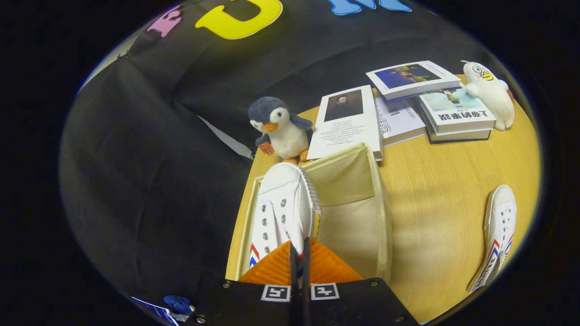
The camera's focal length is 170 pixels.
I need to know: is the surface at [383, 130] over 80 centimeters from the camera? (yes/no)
no
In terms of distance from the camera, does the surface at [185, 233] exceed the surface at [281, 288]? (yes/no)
yes
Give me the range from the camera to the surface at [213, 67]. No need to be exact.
58 centimeters
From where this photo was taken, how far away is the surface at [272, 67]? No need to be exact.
58 centimeters
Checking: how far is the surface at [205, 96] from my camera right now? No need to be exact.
74 centimeters
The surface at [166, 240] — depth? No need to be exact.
57 centimeters
